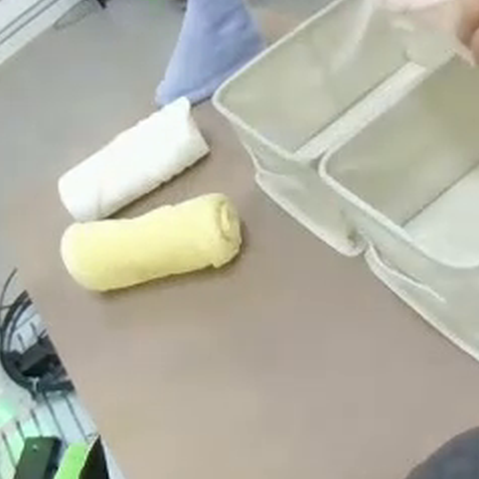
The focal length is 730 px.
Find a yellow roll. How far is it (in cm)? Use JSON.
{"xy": [188, 236], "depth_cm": 80.6}
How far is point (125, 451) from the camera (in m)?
0.728
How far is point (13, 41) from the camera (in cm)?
416.2
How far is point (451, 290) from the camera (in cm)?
57.2
